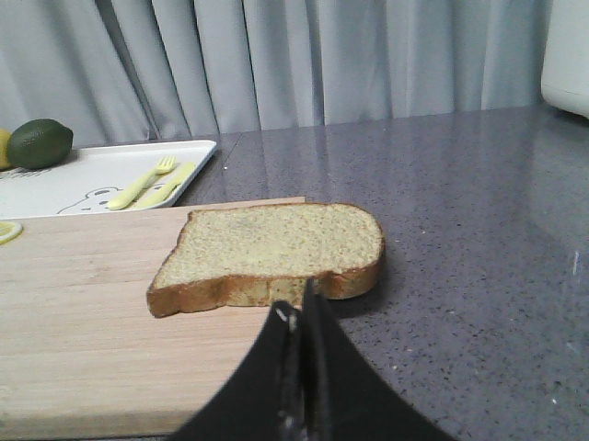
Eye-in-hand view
estimated depth of the bread at column 276, row 254:
11.2 inches.
camera depth of the spot at column 98, row 267:
12.9 inches.
farther from camera (the white tray at column 63, row 179 vs the wooden cutting board at column 83, row 313):
The white tray.
depth to the spot at column 486, row 419:
7.8 inches.
closer one (the spot at column 373, row 26, the spot at column 525, row 263):
The spot at column 525, row 263.
the spot at column 98, row 267 / the wooden cutting board at column 83, row 313 distance:
2.3 inches.
